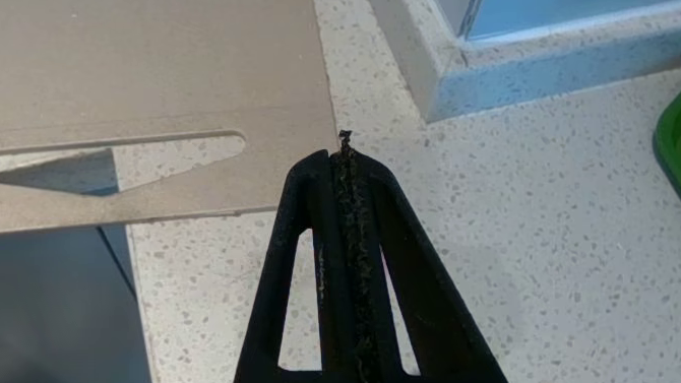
Would you say point (474,183) lies more than 26 cm from where the camera is? Answer: yes
Point (228,271) or point (357,88): which one is nearer the camera? Answer: point (228,271)
i need the depth for point (275,84)
(Unit: centimetres) Round it. Answer: 37
Can you tell how far point (627,293) is from the camera? (Unit: centimetres) Round it. Answer: 34
If I'm looking through this camera, how far away is point (515,91)? (Unit: centimetres) Round it. Answer: 37
Depth reading at point (354,80)? (Unit: centimetres) Round it. Answer: 38
Between point (357,88) and point (275,84), what's the distance? (Unit: centimetres) Round it. Answer: 5
